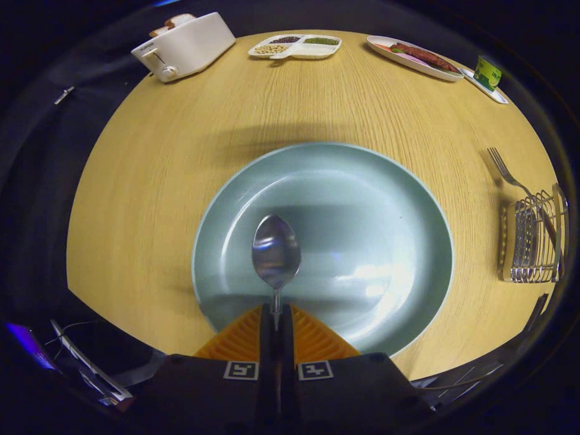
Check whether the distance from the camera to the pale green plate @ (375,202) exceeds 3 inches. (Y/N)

Y

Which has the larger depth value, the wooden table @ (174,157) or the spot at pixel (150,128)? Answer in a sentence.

Depth comparison of the wooden table @ (174,157) and the spot at pixel (150,128): the farther is the spot at pixel (150,128).

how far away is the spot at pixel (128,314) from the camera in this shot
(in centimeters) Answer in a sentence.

Relative to the camera, the spot at pixel (128,314) sits at a depth of 17.7 centimeters.

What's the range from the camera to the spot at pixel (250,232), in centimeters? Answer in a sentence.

From where the picture was taken, the spot at pixel (250,232) is about 17.1 centimeters away.

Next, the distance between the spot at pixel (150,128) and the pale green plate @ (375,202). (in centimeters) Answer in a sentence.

Measured point to point, the spot at pixel (150,128) and the pale green plate @ (375,202) are 36.1 centimeters apart.

